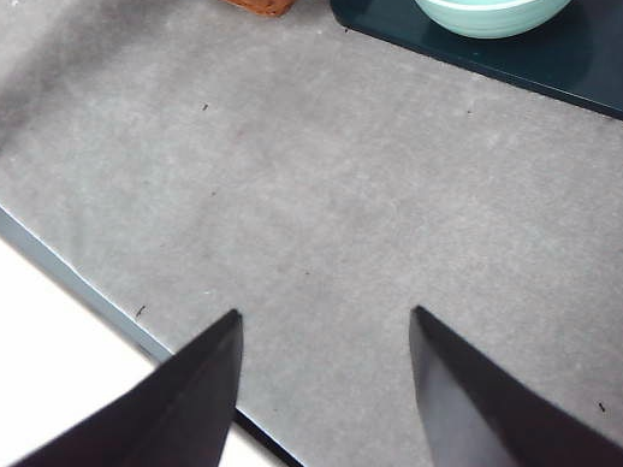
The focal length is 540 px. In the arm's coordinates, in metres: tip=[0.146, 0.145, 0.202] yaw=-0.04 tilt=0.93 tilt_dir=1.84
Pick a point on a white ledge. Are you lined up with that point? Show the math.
White ledge: pixel (27, 366)
Where the gripper would land if it went straight down: (456, 418)
Gap right in the image ≈ -0.286 m
Gap up in the image ≈ 0.040 m
Image right, in the arm's axes = (cos(yaw), sin(yaw)) = (cos(-0.04), sin(-0.04)) = (0.999, -0.040)
Image up, in the arm's axes = (-sin(yaw), cos(yaw)) = (0.040, 0.999)
Move = gap right * image right + gap up * image up = -0.286 * (0.999, -0.040) + 0.040 * (0.040, 0.999) = (-0.284, 0.051) m
New position = tip + move = (0.146, 0.145) + (-0.284, 0.051) = (-0.138, 0.196) m
Distance to move = sqrt((-0.284)^2 + 0.051^2) = 0.289 m
Lined up (within 0.02 m)? 0.289 >= 0.02, so no
